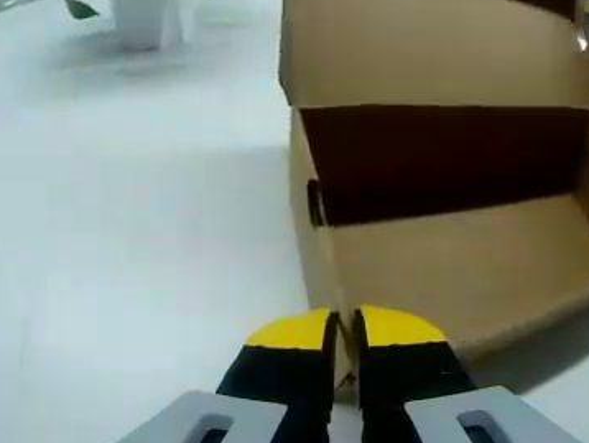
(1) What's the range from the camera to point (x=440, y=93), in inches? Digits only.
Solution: 8.4
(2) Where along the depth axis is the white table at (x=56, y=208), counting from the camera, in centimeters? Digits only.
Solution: 25.8
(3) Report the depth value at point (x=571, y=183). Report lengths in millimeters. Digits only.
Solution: 274
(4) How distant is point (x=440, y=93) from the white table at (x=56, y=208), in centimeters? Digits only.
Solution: 32.8
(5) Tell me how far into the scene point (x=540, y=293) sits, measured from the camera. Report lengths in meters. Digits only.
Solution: 0.212
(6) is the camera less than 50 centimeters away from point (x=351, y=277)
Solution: yes
